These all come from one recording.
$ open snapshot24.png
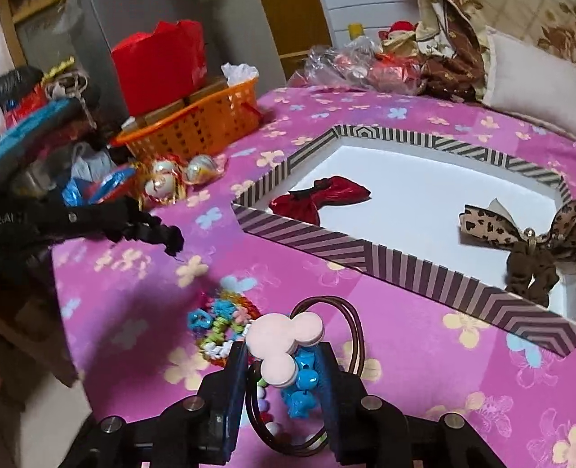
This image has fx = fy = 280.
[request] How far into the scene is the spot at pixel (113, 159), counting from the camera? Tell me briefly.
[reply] About 39.4 inches from the camera.
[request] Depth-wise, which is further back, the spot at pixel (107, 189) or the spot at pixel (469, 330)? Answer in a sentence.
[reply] The spot at pixel (107, 189) is deeper.
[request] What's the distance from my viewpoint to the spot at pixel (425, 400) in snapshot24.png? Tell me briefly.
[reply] Close to 5.0 inches.
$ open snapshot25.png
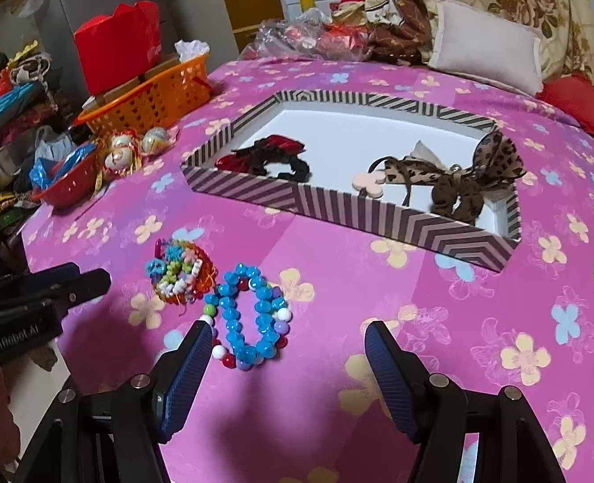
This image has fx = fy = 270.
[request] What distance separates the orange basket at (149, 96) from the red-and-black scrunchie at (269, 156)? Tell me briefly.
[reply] Just about 13.4 inches.
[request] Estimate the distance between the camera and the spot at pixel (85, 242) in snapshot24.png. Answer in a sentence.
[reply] It's about 16.2 inches away.
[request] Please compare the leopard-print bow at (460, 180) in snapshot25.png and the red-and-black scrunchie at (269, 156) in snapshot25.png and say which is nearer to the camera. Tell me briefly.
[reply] The leopard-print bow.
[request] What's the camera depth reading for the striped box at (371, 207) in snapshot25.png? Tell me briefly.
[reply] Approximately 7.6 inches.
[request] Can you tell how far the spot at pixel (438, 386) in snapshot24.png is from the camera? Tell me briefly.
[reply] Depth: 5.1 inches.
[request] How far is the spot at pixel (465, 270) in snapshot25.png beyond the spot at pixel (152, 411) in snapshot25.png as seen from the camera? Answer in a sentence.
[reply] My estimate is 4.7 inches.
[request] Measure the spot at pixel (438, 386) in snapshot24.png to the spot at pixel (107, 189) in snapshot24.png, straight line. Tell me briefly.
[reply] Looks like 18.0 inches.
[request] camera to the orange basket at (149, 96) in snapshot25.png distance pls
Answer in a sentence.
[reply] I'd estimate 16.6 inches.
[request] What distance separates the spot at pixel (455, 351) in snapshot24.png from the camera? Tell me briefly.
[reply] 5.7 inches or so.
